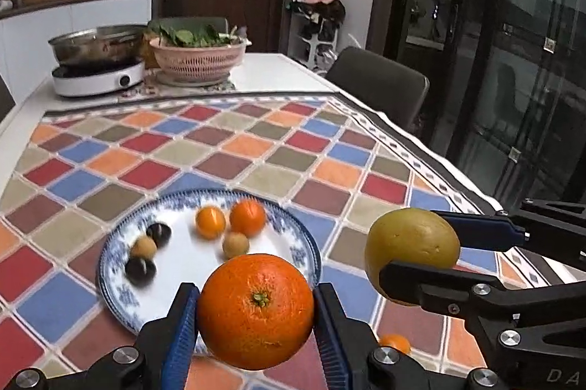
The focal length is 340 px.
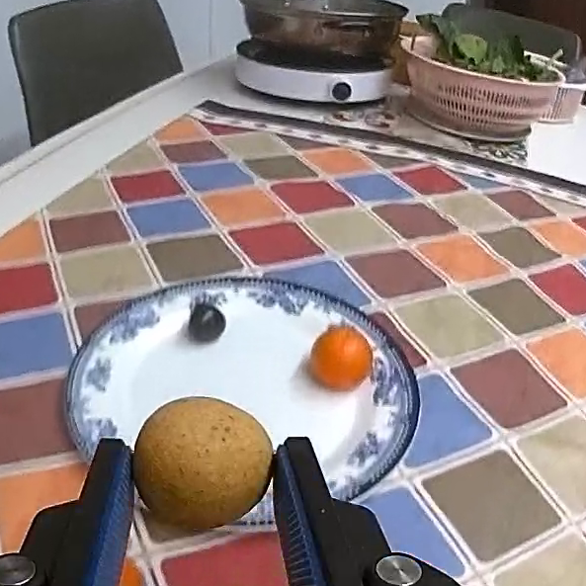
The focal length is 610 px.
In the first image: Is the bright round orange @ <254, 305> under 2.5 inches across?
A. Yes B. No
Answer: A
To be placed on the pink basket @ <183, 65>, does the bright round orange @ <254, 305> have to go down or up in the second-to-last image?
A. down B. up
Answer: B
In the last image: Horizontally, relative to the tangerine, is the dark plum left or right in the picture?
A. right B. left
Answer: B
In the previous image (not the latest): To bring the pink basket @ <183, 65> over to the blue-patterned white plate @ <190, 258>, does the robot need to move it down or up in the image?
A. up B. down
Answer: B
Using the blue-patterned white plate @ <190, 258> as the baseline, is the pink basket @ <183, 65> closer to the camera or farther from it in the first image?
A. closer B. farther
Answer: B
